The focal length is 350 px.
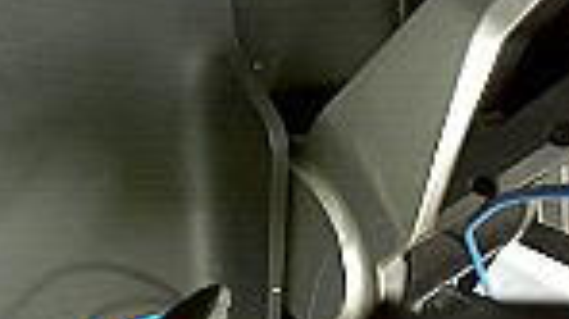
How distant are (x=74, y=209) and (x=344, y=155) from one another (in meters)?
0.135

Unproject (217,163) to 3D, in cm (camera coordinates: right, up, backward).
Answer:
(-3.8, -0.2, -19.3)

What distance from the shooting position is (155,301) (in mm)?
200

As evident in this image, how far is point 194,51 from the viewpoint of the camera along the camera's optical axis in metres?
0.182

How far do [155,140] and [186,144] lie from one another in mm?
17

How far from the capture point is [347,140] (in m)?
0.167

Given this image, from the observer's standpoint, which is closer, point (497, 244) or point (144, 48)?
point (144, 48)

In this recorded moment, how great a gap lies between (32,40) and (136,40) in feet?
0.141

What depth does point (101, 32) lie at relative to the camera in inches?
6.18

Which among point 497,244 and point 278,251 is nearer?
point 278,251

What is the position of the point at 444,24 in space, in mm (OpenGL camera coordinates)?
(60, 51, -134)

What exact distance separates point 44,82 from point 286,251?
0.152 m

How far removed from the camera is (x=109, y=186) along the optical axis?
172mm

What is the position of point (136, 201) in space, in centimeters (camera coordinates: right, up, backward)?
(-8.0, -2.3, -18.2)

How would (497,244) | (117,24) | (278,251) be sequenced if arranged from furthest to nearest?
(497,244) > (278,251) > (117,24)

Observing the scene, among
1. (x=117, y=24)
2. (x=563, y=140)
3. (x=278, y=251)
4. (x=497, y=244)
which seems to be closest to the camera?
(x=563, y=140)

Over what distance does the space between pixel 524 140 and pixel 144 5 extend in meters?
0.172

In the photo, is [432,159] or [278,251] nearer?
[432,159]

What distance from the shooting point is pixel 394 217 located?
0.154 metres

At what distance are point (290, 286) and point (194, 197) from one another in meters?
0.081

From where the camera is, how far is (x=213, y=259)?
0.211 m

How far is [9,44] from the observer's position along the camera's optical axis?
0.454ft

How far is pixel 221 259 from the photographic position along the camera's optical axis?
21.1cm
